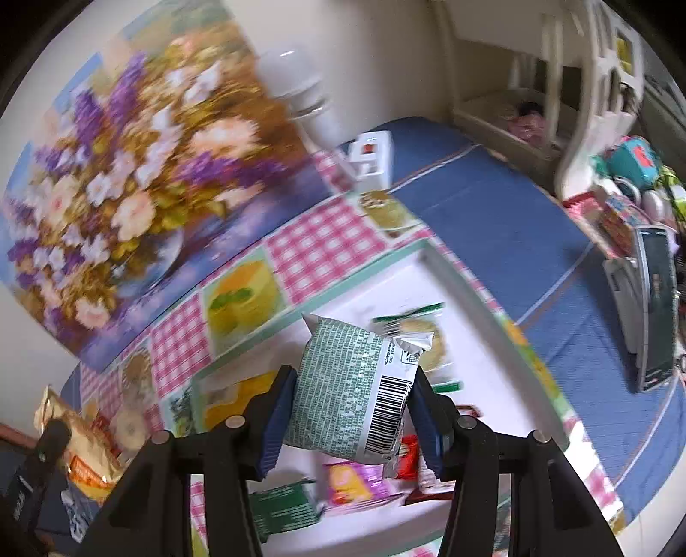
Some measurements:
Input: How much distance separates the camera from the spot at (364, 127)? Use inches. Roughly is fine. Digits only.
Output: 16
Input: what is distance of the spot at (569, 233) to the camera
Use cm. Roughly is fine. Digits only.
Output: 22
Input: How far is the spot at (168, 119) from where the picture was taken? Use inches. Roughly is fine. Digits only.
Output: 8
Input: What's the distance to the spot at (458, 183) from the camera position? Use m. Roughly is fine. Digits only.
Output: 0.30
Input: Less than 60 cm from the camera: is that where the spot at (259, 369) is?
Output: yes
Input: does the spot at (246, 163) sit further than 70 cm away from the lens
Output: no
